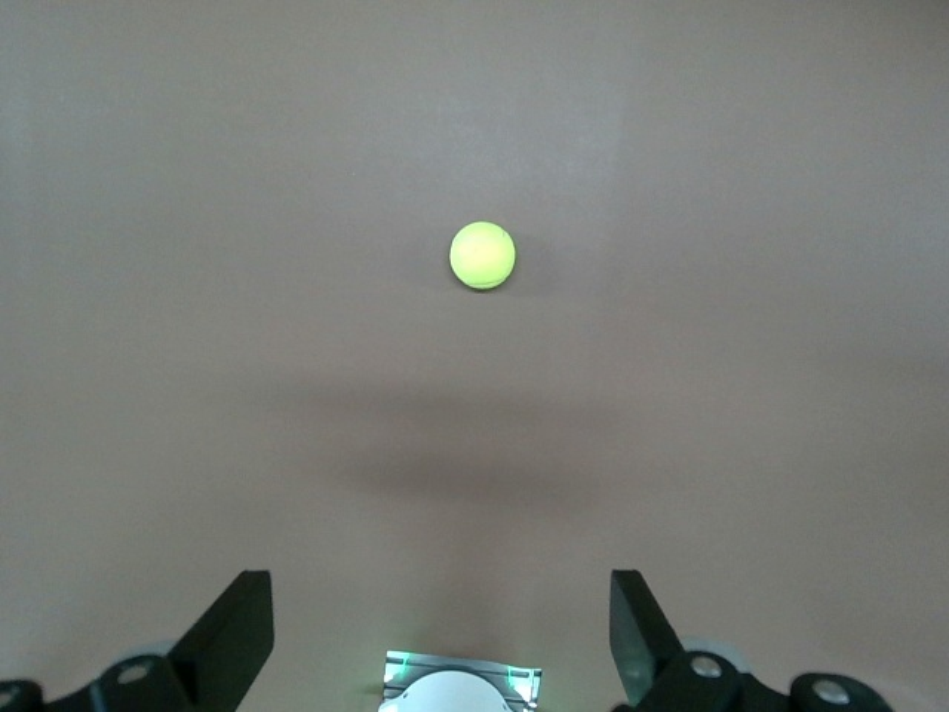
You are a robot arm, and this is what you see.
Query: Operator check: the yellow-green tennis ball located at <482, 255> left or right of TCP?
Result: The yellow-green tennis ball located at <482, 255>? right.
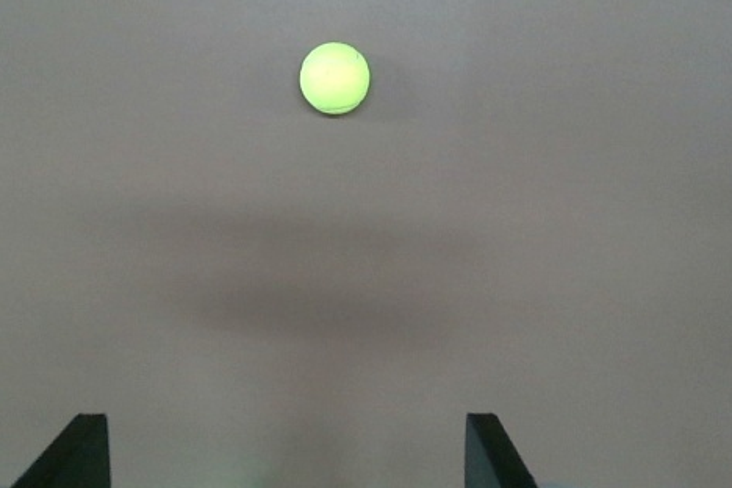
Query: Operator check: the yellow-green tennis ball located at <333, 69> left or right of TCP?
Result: The yellow-green tennis ball located at <333, 69>? right.
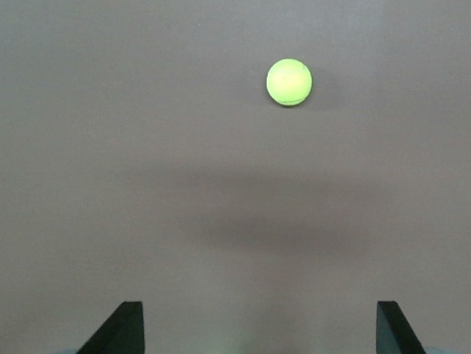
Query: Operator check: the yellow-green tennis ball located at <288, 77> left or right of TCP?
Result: The yellow-green tennis ball located at <288, 77>? right.
